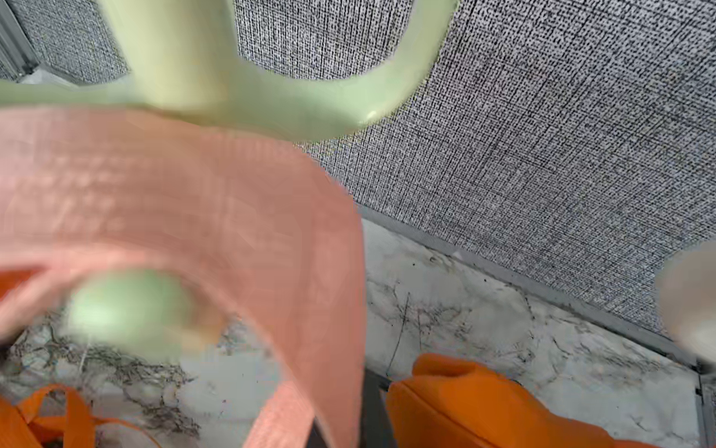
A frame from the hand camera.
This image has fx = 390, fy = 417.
The spot at 58,359 — depth? A rough figure will do. -> approximately 46cm
Depth of the spot at 398,186 from the viewer? A rough figure will do. -> approximately 57cm
Which is closer: the spot at 613,163, the spot at 360,198? -> the spot at 613,163
